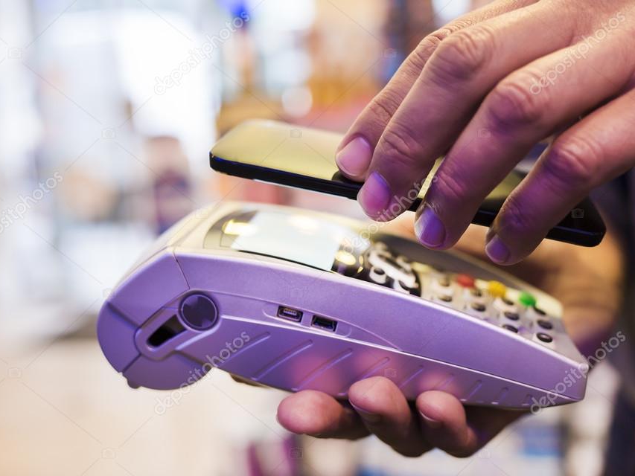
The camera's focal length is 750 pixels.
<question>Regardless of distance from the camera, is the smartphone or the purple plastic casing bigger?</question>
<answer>The purple plastic casing.</answer>
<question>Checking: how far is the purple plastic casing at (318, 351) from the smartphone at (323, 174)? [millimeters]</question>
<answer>64 mm.</answer>
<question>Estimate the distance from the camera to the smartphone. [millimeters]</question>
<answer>265 mm.</answer>
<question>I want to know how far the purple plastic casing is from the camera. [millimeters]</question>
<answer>273 mm.</answer>
